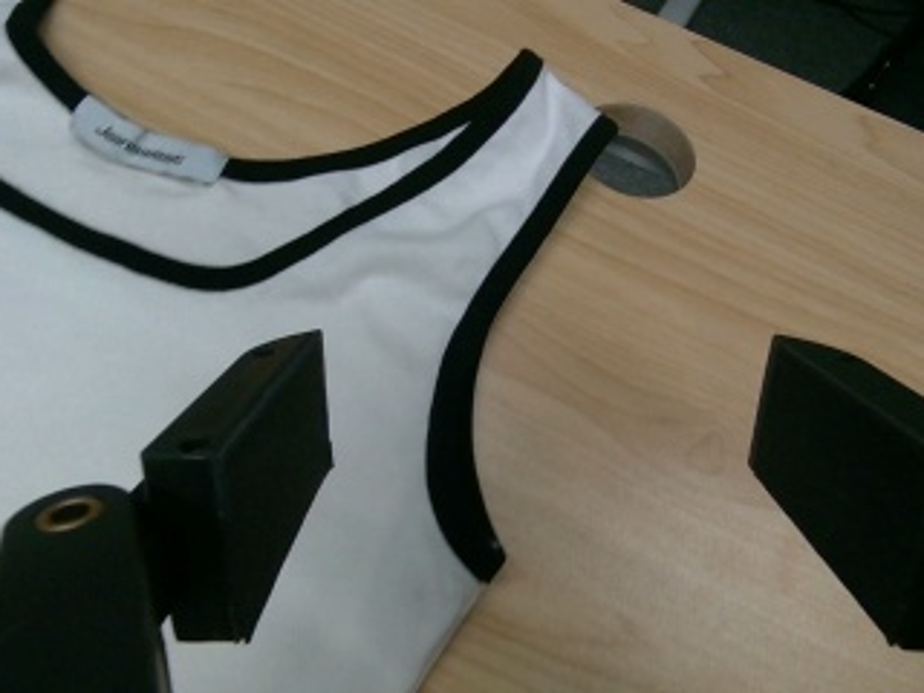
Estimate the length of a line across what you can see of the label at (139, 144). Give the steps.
Real span ≈ 5.6 cm
Edges: (72, 115), (215, 177)
Span in pixels = √((215 - 72)² + (177 - 115)²) = 156 px
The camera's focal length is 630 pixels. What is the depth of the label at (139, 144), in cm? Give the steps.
Depth = focal length · real span / span in pixels = 630 · 5.6 / 156 = 22.6 cm
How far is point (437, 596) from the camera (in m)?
0.164
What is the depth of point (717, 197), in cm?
24.1
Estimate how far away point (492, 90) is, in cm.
24.9
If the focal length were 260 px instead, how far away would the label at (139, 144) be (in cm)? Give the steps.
Depth = focal length · real span / span in pixels = 260 · 5.6 / 156 = 9.3 cm
